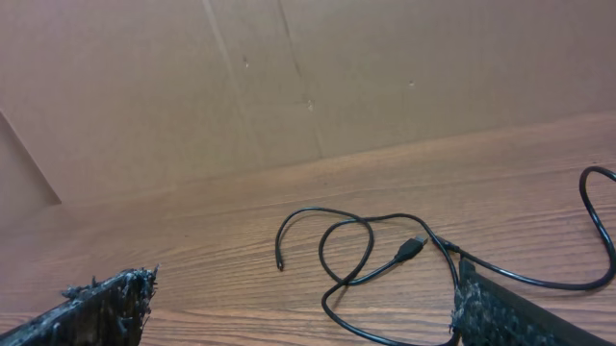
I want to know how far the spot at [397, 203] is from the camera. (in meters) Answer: 0.439 m
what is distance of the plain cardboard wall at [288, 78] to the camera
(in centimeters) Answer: 60.0 cm
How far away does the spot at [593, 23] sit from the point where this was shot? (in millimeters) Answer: 456 mm
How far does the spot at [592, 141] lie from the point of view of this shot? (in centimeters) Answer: 43.3 cm
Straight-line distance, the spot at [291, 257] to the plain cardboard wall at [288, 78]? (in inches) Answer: 13.8 in
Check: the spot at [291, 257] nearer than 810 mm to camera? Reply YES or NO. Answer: YES
